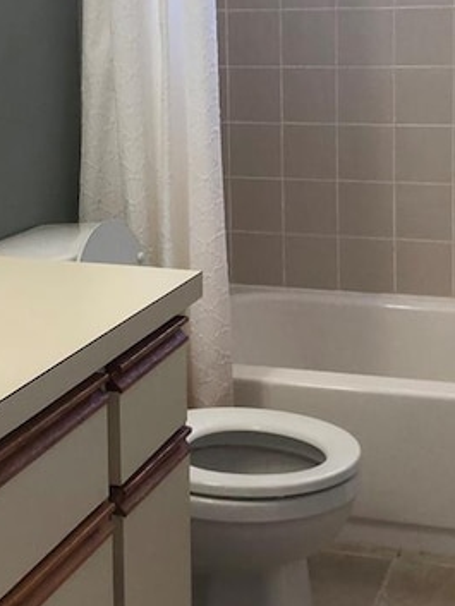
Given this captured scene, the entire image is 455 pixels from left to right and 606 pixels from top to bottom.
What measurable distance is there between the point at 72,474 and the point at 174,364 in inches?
12.0

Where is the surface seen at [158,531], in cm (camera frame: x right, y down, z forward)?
(-9, 31, 167)

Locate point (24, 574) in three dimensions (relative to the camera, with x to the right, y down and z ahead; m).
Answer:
(-0.22, 0.29, 1.33)

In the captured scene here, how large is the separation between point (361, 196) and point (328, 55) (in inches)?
16.3

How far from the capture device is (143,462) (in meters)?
1.61

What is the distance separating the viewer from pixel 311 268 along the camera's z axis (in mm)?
3505

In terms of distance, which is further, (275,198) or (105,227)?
(275,198)

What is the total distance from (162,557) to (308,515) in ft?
1.69

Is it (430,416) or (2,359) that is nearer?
(2,359)

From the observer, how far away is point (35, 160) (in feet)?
8.22

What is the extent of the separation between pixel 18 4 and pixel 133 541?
1.25 metres

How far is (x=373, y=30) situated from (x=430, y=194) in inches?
19.3

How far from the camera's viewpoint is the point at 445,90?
10.7 ft

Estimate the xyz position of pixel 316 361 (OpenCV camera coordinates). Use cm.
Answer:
(26, 16, 345)

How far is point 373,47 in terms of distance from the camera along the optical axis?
328 cm

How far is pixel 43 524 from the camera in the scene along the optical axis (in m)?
1.36

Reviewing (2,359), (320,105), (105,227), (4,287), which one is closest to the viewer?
(2,359)

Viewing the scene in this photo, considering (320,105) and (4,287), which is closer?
(4,287)

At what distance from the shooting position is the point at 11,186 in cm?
242

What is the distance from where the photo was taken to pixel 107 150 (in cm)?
259

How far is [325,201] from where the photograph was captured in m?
3.44

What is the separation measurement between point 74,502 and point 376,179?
6.97ft

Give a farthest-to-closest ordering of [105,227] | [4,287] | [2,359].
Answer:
[105,227] → [4,287] → [2,359]
